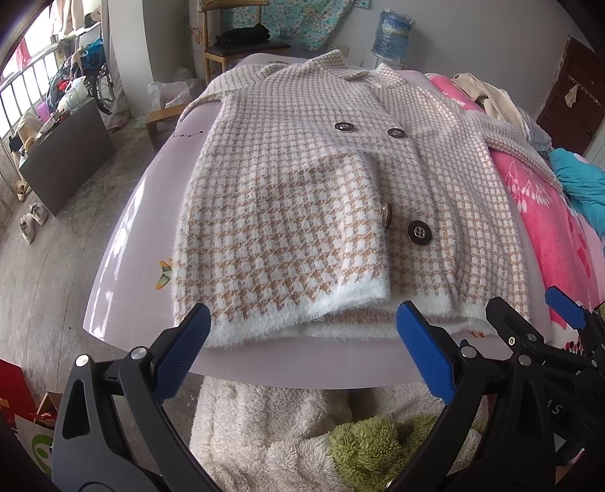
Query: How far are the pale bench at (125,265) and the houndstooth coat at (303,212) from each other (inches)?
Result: Around 7.3in
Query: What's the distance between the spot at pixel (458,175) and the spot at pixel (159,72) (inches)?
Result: Around 67.0in
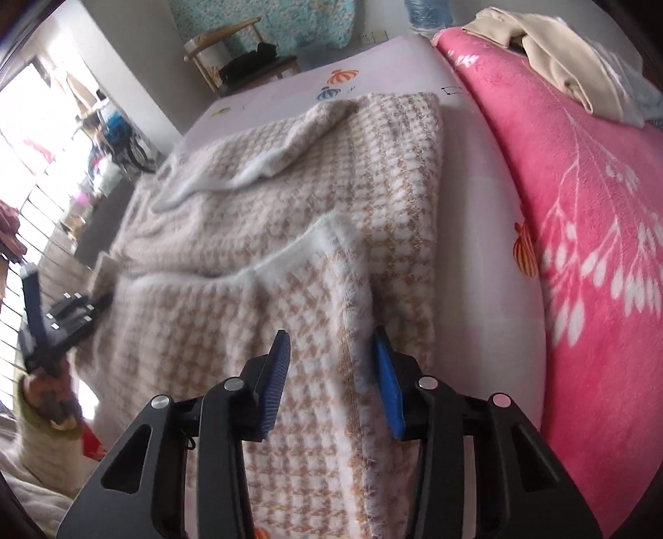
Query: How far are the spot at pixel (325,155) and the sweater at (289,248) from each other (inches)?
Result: Around 3.8in
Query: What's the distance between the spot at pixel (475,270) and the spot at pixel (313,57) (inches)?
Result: Around 67.8in
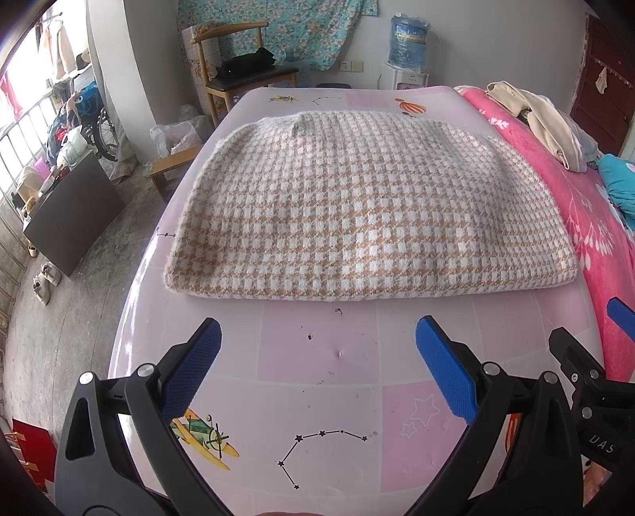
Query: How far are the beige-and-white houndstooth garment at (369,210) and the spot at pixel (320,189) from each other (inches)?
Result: Around 1.9in
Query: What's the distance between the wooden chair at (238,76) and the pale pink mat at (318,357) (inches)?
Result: Around 49.9in
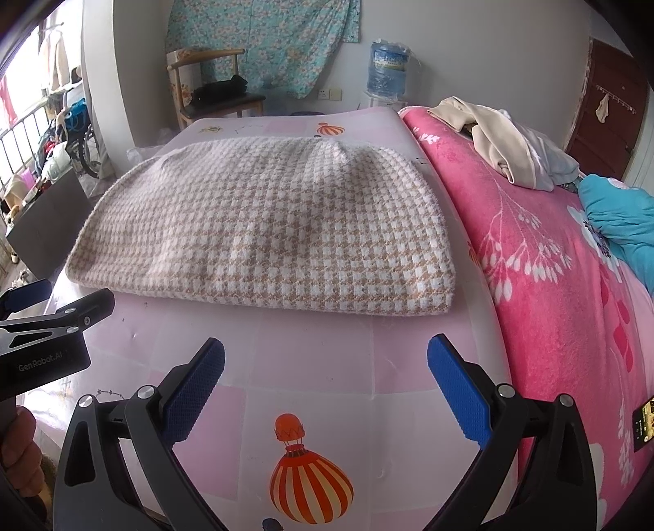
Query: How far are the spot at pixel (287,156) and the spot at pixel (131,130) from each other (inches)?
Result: Around 59.4in
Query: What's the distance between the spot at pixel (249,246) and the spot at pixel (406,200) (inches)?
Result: Around 6.7in
